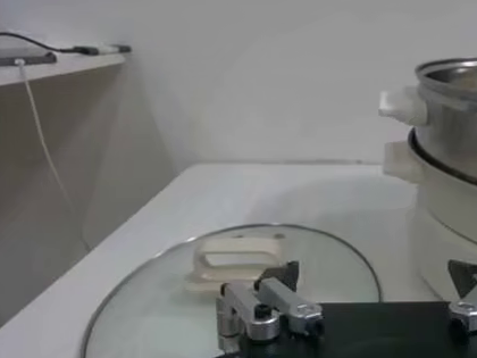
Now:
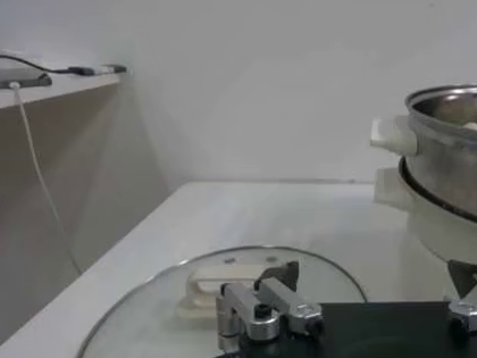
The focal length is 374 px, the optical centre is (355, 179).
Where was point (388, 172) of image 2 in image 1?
[398, 145]
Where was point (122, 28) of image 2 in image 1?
[125, 7]
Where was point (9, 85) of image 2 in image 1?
[14, 62]
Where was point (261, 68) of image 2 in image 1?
[267, 46]
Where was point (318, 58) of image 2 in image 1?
[324, 35]
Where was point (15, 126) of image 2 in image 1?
[20, 104]
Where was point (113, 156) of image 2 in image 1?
[119, 138]
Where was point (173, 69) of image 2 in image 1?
[177, 49]
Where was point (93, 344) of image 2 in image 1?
[103, 317]
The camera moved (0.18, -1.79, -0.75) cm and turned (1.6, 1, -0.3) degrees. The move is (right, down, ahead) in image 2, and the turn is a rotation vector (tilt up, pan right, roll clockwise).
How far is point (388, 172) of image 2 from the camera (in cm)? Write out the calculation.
In image 1: (398, 145)
Lens distortion: small
Corrected for the turn = (398, 145) rotated by (-1.6, -1, 0.3) degrees = (391, 156)
Shift in y = 156 − 172 = -16 px
Pixels from centre = 156 − 179 = -23 px
Depth = (focal length × move down − pixels from centre × move ahead) / shift = (374 × (-1.79) − (-23) × (-0.75)) / (-16) = (-669.46 − 17.25) / (-16) = -686.71 / (-16) = 42.9 cm
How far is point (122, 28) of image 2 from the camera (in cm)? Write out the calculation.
In image 1: (125, 7)
Lens distortion: small
Corrected for the turn = (125, 7) rotated by (-1.6, -1, 0.3) degrees = (120, 16)
Shift in y = 16 − 28 = -12 px
Pixels from centre = 16 − 179 = -163 px
Depth = (focal length × move down − pixels from centre × move ahead) / shift = (374 × (-1.79) − (-163) × (-0.75)) / (-12) = (-669.46 − 122.25) / (-12) = -791.71 / (-12) = 66.0 cm
